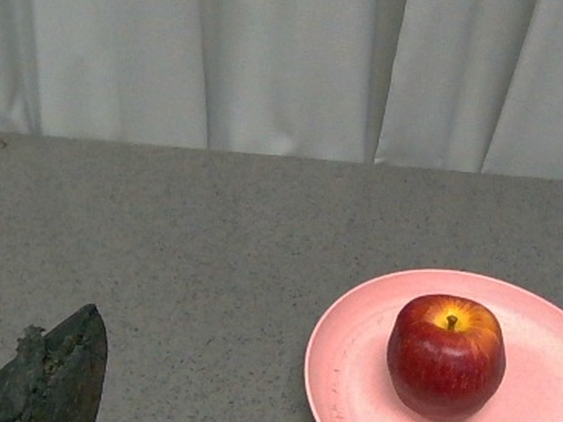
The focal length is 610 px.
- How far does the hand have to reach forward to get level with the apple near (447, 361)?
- 20.1 cm
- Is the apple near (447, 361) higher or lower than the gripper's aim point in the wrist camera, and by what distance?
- Down by 20.0 cm
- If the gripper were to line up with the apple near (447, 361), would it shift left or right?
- Right
